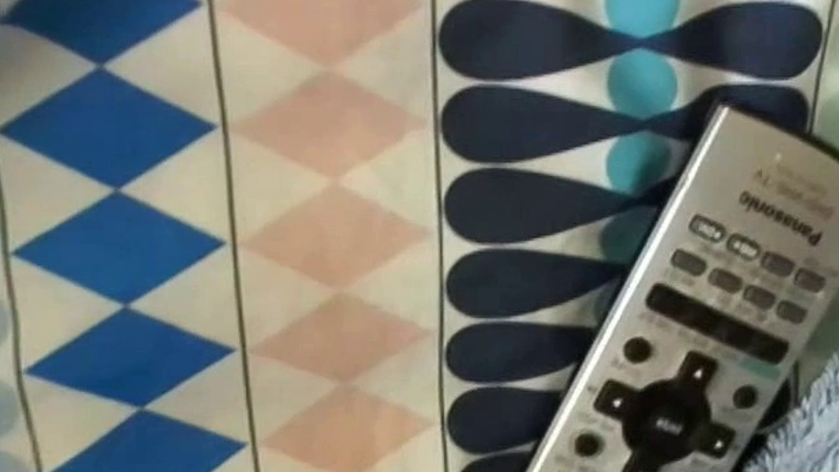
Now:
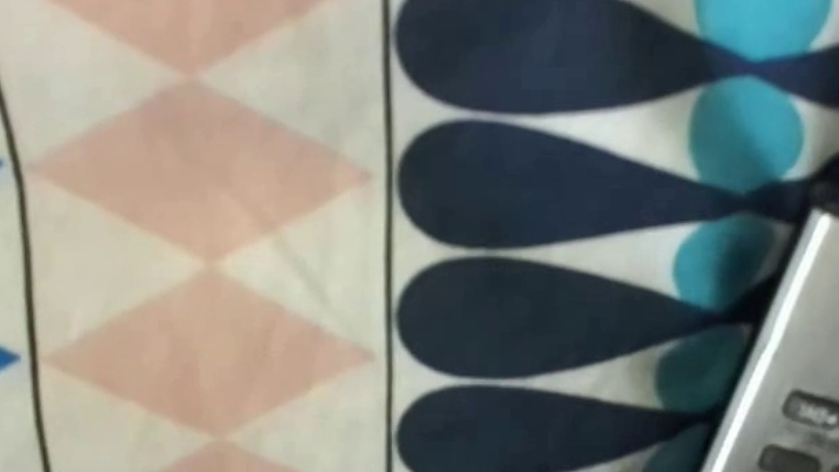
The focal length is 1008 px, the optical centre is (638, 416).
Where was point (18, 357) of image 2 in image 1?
[225, 243]
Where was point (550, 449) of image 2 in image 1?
[538, 290]
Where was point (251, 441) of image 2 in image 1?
[359, 291]
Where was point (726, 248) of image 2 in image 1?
[637, 157]
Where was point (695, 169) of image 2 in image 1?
[612, 105]
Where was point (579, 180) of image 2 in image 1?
[545, 117]
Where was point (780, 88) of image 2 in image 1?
[659, 54]
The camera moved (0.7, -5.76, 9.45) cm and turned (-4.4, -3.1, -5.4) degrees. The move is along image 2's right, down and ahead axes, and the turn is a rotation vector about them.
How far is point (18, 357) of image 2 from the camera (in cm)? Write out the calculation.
Same point in image 1: (225, 243)
Lens distortion: small
With the camera's turn undone = (225, 243) rotated by (4.4, 3.1, 5.4) degrees = (302, 131)
Parallax in x = 302 − 18 = 284 px
Pixels from centre = 302 − 638 = -336 px
Depth = (focal length × move right − pixels from centre × move ahead) / parallax = (1008 × 0.7 − (-336) × 9.45) / 284 = (705.6 − (-3175.2)) / 284 = 3880.8 / 284 = 13.7 cm
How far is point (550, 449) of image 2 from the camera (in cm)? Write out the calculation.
Same point in image 1: (538, 290)
Lens distortion: small
With the camera's turn undone = (538, 290) rotated by (4.4, 3.1, 5.4) degrees = (608, 205)
Parallax in y = 205 − 449 = -244 px
Pixels from centre = 205 − 416 = -211 px
Depth = (focal length × move down − pixels from centre × move ahead) / parallax = (1008 × (-5.76) − (-211) × 9.45) / (-244) = (-5806.08 − (-1993.95)) / (-244) = -3812.13 / (-244) = 15.6 cm
